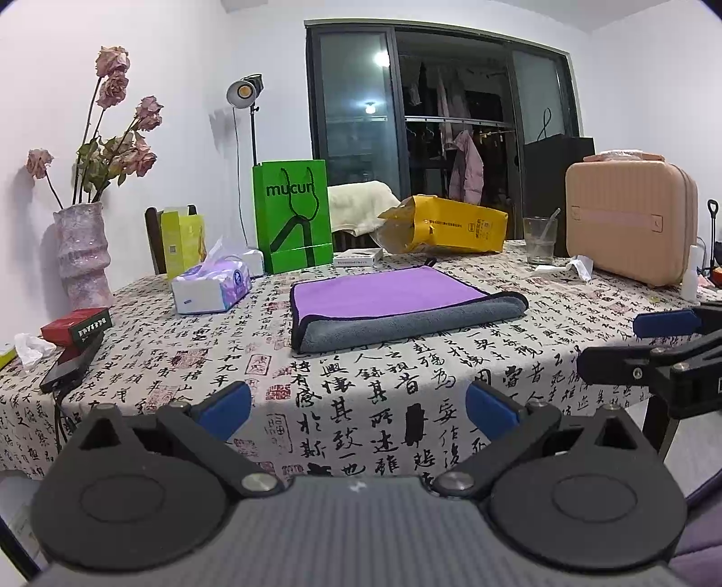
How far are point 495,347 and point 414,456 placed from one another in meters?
0.14

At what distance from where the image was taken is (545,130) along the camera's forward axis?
7.607ft

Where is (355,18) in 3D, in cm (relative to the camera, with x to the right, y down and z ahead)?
(-2.6, -209.9, 186.0)

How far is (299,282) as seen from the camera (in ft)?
2.20

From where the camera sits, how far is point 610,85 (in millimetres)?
2110

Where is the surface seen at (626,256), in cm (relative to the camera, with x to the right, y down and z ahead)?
(51.8, -8.6, 49.9)

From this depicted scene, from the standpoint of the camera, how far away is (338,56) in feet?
6.68

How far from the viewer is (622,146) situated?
2.30 meters

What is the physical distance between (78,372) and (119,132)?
883 millimetres

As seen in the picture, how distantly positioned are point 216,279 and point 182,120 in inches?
50.53

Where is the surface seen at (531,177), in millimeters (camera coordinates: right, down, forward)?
(517, -371, 870)

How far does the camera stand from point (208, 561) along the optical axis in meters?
0.04

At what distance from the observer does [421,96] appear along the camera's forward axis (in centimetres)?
317.3

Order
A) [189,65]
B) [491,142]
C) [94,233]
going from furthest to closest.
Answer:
1. [491,142]
2. [189,65]
3. [94,233]

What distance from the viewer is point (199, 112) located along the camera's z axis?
147.1cm

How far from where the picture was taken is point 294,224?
79.5 centimetres

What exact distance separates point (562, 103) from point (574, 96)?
151mm

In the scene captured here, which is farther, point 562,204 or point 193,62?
point 193,62

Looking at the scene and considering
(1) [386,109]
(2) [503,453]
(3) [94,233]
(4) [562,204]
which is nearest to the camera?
(2) [503,453]

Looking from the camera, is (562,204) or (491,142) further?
(491,142)

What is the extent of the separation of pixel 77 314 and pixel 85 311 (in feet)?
0.06

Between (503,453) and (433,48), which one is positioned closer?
(503,453)

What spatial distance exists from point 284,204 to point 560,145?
698 millimetres
